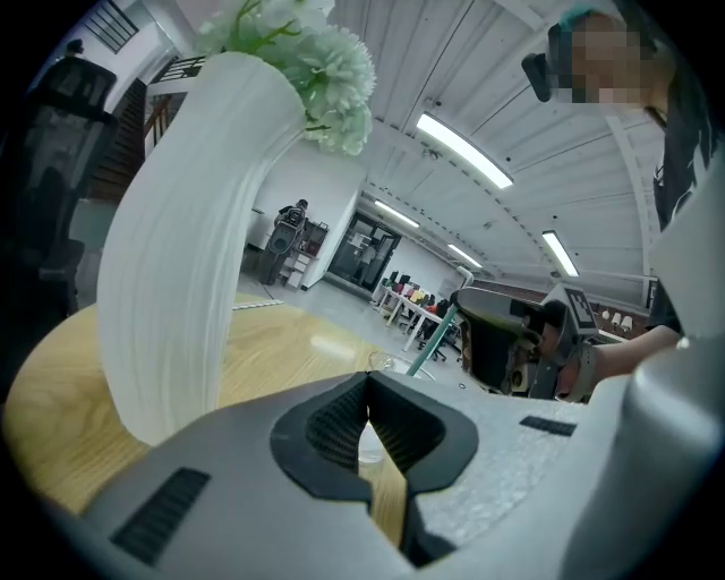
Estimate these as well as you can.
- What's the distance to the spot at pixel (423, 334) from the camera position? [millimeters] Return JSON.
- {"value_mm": 3665}
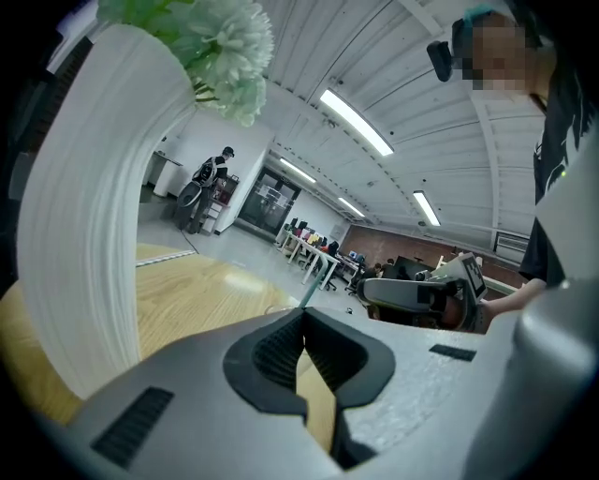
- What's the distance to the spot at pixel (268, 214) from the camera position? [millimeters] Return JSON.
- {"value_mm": 4822}
